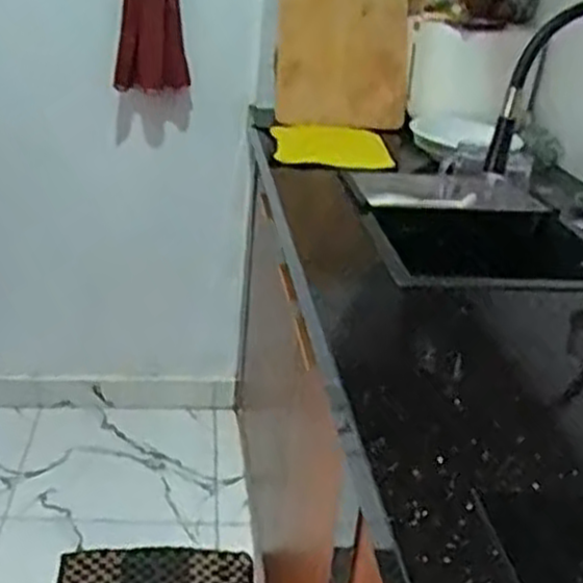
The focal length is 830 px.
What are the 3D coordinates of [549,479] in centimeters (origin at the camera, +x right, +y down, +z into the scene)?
(40.9, 30.0, 135.4)

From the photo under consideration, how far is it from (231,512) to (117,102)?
3.245 ft

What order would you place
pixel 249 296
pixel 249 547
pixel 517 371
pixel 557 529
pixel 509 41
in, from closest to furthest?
pixel 557 529
pixel 517 371
pixel 509 41
pixel 249 547
pixel 249 296

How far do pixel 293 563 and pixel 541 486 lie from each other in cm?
64.8

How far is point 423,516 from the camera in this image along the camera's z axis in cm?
72.4

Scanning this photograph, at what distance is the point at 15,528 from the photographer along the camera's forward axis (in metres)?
1.843

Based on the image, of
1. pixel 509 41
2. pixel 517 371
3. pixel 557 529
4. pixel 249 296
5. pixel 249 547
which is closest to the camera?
pixel 557 529

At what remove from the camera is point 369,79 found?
173.2 centimetres

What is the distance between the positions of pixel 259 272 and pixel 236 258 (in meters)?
0.101

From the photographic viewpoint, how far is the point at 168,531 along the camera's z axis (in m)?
1.898

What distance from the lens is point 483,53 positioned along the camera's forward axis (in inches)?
65.68

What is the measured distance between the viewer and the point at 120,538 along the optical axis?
1854 mm

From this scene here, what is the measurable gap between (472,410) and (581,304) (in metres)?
0.262

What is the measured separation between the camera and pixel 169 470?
209.7 centimetres

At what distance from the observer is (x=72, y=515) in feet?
6.247

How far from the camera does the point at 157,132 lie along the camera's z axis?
6.328 feet

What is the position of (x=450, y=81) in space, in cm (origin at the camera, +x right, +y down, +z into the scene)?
(31.9, -42.3, 169.2)

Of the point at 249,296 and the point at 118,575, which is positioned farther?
the point at 249,296

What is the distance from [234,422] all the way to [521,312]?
1122 millimetres

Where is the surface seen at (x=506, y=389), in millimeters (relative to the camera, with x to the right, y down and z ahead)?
(377, 173, 1488)

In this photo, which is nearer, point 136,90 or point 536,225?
point 536,225

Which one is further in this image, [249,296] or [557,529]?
[249,296]

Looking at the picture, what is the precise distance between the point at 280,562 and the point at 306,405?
1.247 feet
